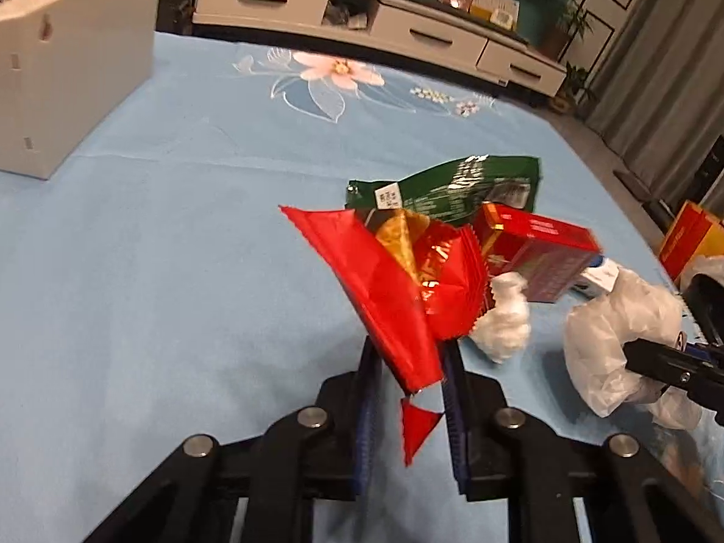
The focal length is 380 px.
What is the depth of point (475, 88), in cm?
193.9
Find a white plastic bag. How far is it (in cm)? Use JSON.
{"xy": [615, 342], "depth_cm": 16.1}
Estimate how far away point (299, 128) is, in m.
0.290
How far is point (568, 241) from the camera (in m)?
0.212
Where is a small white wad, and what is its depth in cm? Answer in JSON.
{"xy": [504, 317], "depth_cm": 18.2}
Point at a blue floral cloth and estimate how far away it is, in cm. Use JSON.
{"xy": [120, 259], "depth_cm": 15.4}
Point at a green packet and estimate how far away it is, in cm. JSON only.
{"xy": [455, 186], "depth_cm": 22.0}
